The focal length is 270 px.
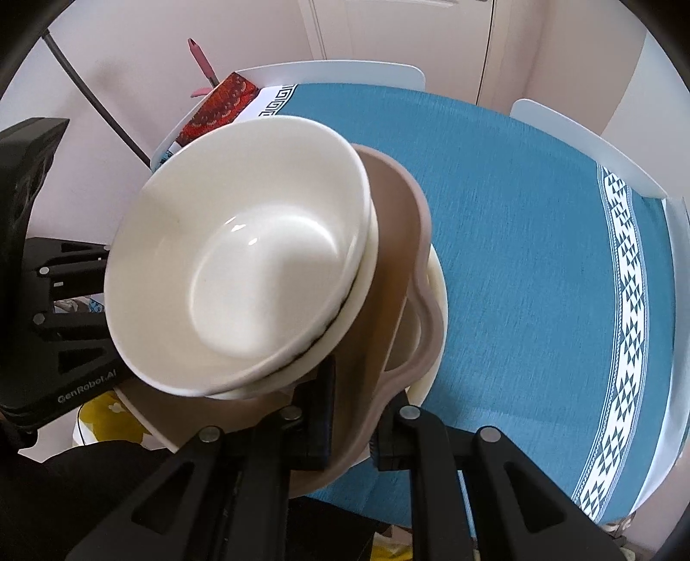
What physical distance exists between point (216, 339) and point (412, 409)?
10.0 cm

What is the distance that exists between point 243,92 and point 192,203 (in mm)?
267

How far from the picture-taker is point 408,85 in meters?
0.22

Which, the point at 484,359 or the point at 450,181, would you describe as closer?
the point at 484,359

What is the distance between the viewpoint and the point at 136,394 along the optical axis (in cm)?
8.9

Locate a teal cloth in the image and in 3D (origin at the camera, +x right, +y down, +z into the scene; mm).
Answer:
(518, 241), at (127, -39, 163)

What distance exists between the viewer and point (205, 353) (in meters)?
0.12

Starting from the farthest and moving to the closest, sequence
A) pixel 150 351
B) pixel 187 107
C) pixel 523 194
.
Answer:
pixel 187 107 > pixel 523 194 > pixel 150 351

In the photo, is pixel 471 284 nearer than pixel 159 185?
No

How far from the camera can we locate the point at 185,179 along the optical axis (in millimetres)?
112

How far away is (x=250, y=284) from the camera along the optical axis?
0.432ft

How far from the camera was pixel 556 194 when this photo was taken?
0.559 ft

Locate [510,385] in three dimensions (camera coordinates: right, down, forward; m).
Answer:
(0.103, 0.056, 0.134)

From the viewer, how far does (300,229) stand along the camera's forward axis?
132 mm

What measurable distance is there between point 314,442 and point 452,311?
0.12 m

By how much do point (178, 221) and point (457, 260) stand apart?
0.17 metres

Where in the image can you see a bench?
(568, 137)

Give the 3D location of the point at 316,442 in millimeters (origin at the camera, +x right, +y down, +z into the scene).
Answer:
(-8, 43, 69)

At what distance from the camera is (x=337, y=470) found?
0.07 metres
